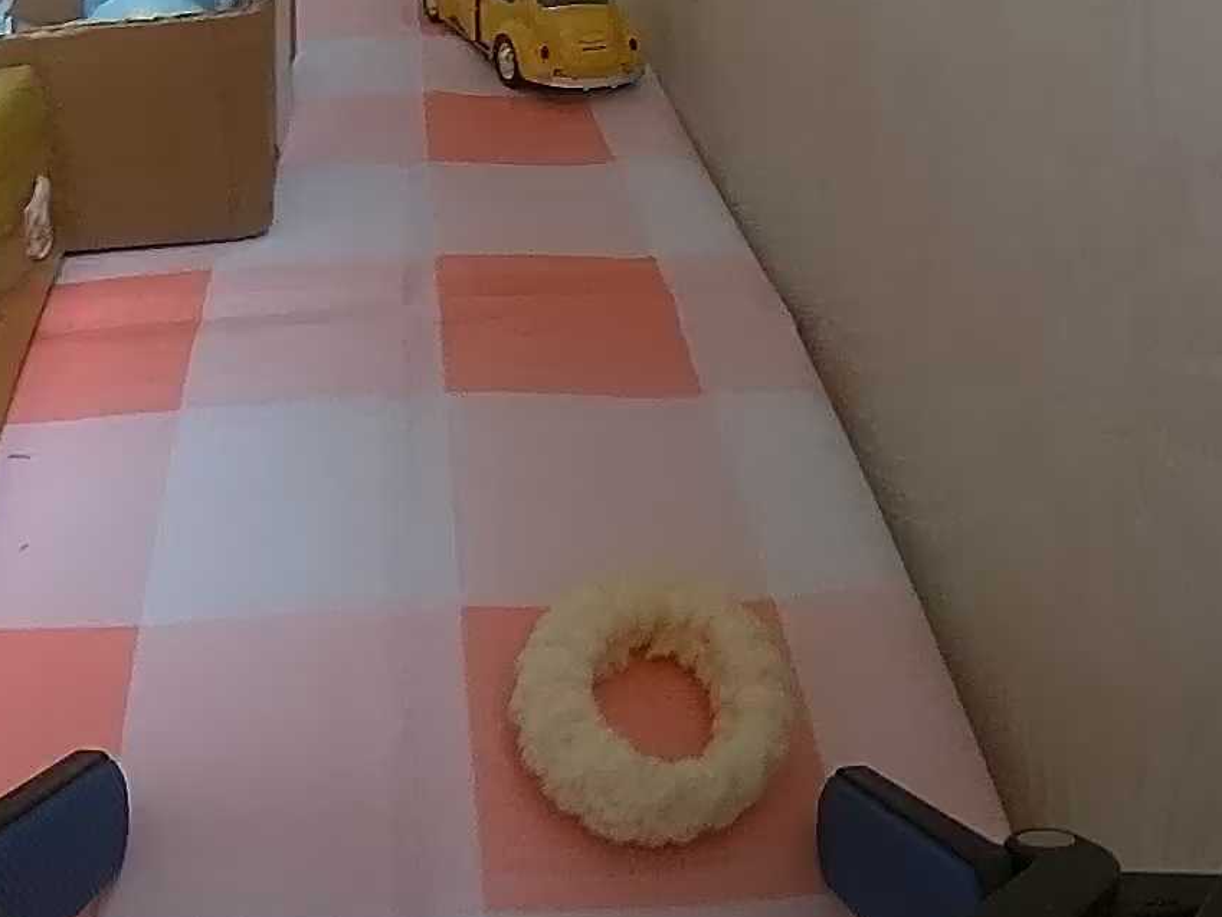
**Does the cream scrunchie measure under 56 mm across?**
yep

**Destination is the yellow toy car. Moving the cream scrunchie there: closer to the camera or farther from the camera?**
farther

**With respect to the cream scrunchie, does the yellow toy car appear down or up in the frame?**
up

